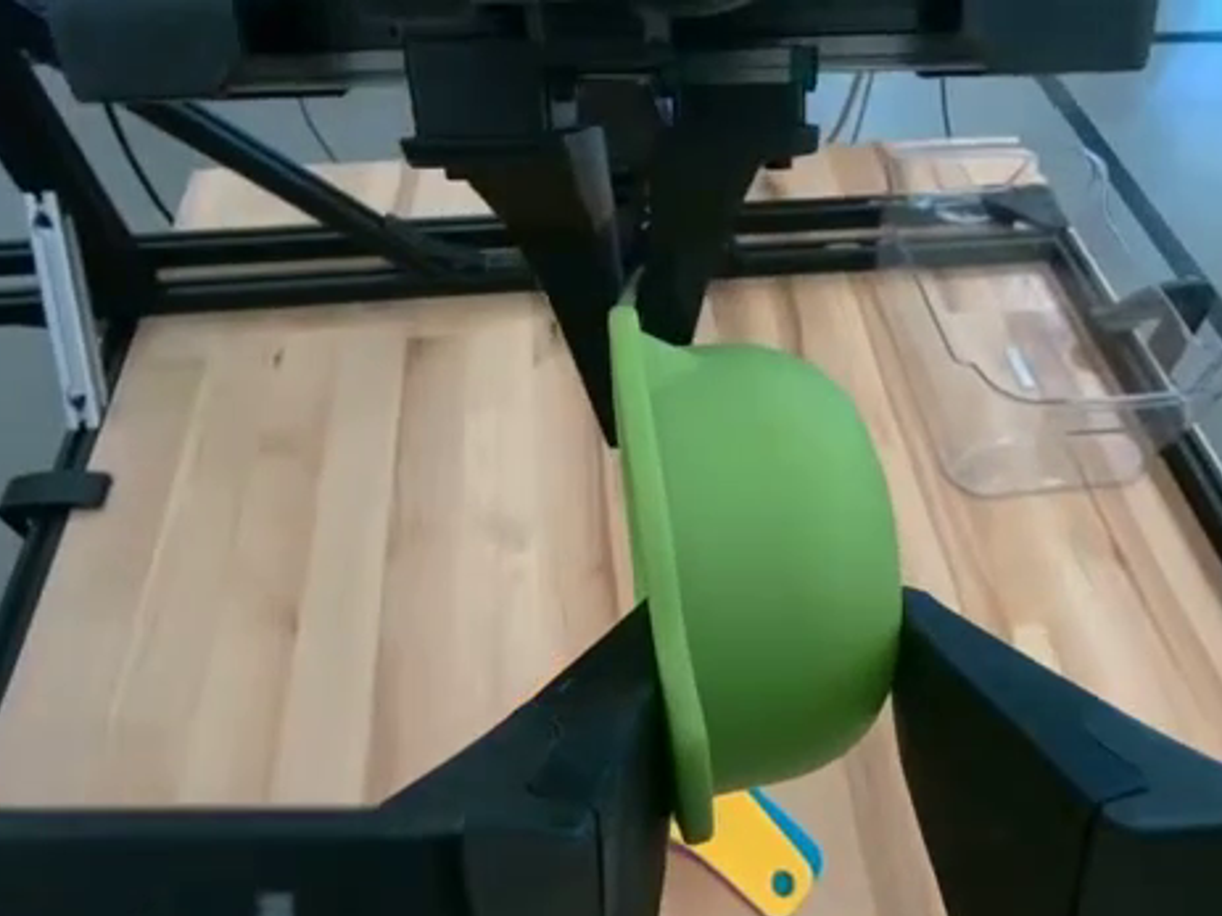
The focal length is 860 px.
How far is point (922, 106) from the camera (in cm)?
244.0
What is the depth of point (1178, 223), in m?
2.20
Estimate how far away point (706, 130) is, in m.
0.16
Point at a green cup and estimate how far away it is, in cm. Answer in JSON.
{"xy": [756, 487], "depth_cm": 9.0}
